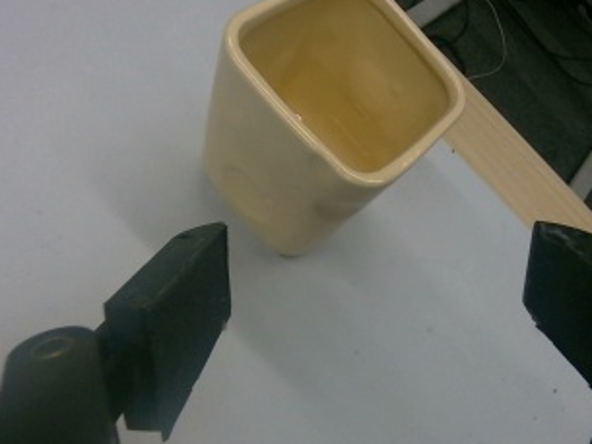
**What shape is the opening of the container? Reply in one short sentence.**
The opening is a square with rounded corners.

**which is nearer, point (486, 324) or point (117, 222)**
The nearer one is point (117, 222).

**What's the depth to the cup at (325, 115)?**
It's 23.8 cm away.

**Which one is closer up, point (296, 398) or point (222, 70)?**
Should be point (222, 70).

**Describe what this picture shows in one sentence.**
A glossy cream-coloured container sits near the wood-toned edge of a pale tabletop, with dark gripper fingers in the foreground and cables on the dark floor beyond.

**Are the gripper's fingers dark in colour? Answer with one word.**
Yes

